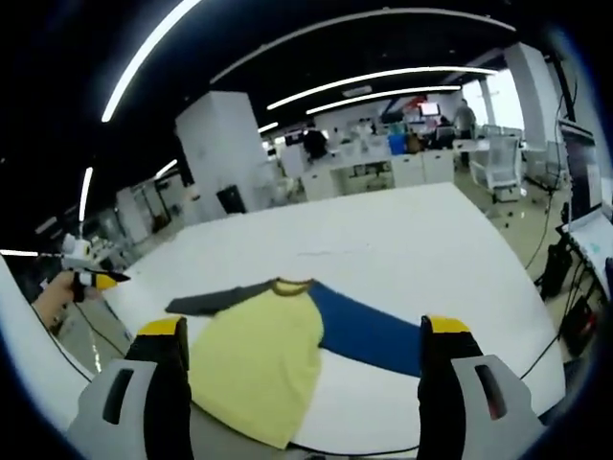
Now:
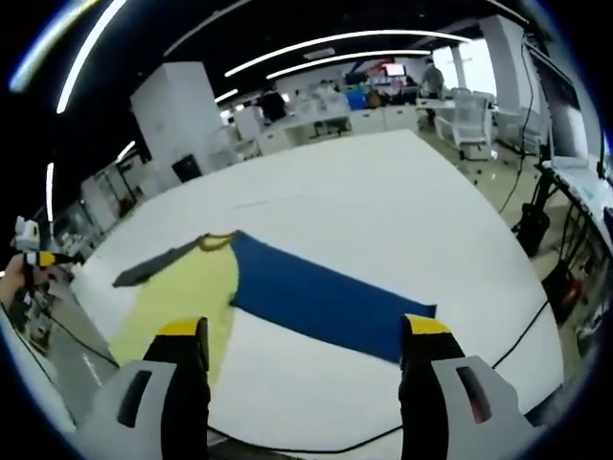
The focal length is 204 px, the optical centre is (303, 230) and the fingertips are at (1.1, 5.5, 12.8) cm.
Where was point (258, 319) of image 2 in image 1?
[345, 359]
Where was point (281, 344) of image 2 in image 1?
[366, 380]
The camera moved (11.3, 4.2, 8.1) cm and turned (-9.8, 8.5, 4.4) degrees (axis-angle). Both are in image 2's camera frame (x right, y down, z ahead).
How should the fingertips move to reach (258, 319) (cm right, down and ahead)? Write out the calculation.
Match in image 1: (345, 359)
Lens distortion: too large to triangulate
Depth ≈ 28.4 cm
Right of the camera ≈ -6.8 cm
Down from the camera ≈ 13.6 cm
From the fingertips = (right, down, depth) - fingertips = (-6.8, 13.6, 28.4) - (1.1, 5.5, 12.8) = (-7.9, 8.1, 15.6) cm
Between the fingers? no
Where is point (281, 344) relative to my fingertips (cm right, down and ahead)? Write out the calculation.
Match in image 1: (366, 380)
Lens distortion: too large to triangulate
Depth ≈ 24.2 cm
Right of the camera ≈ -2.9 cm
Down from the camera ≈ 15.3 cm
From the fingertips = (right, down, depth) - fingertips = (-2.9, 15.3, 24.2) - (1.1, 5.5, 12.8) = (-4.0, 9.8, 11.4) cm
Between the fingers? no
